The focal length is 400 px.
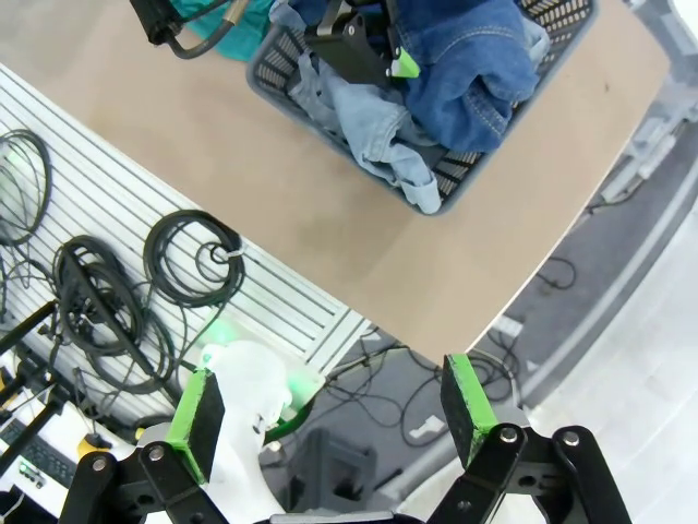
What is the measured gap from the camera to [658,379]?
40.28 inches

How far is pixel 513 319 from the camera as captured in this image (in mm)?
1442

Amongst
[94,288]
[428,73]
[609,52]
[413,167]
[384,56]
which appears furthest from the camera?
[94,288]

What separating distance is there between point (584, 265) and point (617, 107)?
1.12 metres

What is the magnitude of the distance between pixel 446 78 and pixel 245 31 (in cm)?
28.0

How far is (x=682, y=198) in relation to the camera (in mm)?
1247

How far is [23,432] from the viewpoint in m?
0.55

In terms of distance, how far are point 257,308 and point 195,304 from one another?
0.11 meters

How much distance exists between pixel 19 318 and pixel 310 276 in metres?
0.75

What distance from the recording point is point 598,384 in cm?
126.4

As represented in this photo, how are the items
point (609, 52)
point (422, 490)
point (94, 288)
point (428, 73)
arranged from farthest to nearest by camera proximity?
1. point (422, 490)
2. point (94, 288)
3. point (609, 52)
4. point (428, 73)

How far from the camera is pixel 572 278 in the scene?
1.39m

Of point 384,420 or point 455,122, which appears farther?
point 384,420

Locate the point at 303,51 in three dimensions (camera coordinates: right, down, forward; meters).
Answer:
(-0.050, -0.242, 0.389)

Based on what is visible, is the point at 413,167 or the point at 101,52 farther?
the point at 101,52

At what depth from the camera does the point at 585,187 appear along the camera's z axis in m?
0.46

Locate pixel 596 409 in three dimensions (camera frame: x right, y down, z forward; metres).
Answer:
(0.909, 0.505, 1.203)

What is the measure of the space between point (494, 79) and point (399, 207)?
23.7cm

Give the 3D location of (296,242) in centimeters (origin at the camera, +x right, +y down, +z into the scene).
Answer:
(-6.5, -3.6, 48.7)

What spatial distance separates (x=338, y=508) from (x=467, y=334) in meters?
1.19

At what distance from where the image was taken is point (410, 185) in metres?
0.32

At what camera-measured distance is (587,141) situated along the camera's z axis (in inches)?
17.20

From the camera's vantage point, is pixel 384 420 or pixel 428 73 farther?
pixel 384 420
